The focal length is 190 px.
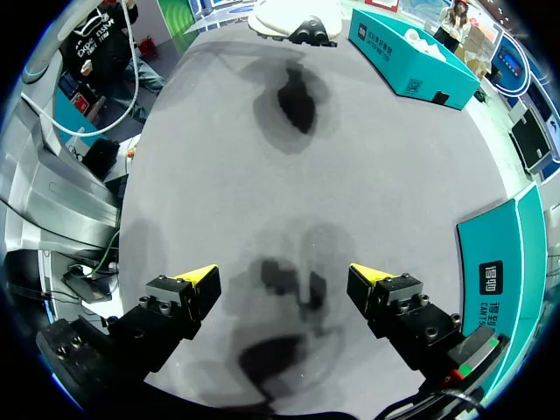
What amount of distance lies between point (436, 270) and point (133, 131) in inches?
86.32

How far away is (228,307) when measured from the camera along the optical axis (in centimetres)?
21.2

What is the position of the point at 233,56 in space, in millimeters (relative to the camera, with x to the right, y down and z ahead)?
(-152, -435, 418)

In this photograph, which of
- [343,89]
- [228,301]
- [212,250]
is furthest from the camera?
[343,89]

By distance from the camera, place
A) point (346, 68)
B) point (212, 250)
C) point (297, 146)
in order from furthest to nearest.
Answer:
point (346, 68) > point (297, 146) > point (212, 250)

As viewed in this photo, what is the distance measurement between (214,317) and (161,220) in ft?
0.570

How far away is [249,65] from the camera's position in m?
0.388

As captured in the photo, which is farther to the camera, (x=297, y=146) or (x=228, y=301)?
(x=297, y=146)

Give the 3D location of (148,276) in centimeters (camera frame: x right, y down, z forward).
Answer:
(-22.2, 12.5, 22.6)

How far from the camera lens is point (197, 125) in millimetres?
320

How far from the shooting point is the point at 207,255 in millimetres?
237

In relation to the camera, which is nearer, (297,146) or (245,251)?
(245,251)

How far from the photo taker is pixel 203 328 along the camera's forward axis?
0.657 ft

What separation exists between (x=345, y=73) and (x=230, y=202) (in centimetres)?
39.9

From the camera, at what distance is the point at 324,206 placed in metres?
0.253

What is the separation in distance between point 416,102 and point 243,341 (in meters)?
0.593

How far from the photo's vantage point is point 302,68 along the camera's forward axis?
1.211ft

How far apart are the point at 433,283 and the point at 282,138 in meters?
0.347

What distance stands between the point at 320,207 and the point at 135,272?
0.331 metres

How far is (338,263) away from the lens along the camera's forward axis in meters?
0.226

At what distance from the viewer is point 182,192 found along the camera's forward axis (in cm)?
27.2

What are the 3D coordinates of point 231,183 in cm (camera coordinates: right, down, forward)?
(-7.9, -2.7, 27.2)

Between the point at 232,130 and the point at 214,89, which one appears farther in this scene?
the point at 214,89
